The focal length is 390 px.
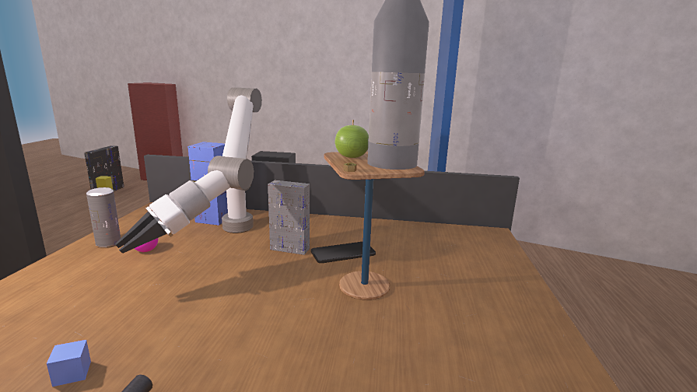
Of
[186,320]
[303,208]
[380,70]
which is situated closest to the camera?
[380,70]

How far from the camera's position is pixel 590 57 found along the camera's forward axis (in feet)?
7.29

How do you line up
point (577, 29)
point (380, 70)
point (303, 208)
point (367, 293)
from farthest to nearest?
point (577, 29) → point (303, 208) → point (367, 293) → point (380, 70)

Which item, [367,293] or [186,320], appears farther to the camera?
[367,293]

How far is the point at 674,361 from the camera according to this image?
156.2 centimetres

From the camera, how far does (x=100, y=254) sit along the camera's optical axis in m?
0.89

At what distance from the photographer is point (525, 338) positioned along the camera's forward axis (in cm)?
64.9

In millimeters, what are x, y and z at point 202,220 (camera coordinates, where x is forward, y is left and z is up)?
(1079, 400, -67)

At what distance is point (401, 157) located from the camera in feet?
2.14

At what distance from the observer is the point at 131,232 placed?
0.69m

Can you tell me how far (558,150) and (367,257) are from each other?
2112 millimetres

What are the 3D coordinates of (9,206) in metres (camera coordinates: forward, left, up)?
(1.597, 1.376, -0.043)

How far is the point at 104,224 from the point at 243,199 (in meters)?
0.32

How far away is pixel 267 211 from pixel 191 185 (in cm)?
47.2

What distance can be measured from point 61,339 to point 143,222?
0.704 feet

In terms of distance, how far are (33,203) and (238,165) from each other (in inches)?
56.85

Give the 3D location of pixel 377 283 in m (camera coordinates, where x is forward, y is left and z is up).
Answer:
(0.788, -0.058, -0.176)

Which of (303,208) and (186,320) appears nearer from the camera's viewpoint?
(186,320)

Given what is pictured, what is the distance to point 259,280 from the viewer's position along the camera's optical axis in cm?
80.2

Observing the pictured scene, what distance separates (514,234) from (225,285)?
2.33 metres

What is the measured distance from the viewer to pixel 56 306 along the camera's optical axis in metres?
0.69

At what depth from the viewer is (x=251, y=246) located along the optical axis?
3.116 feet

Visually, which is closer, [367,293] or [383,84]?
[383,84]
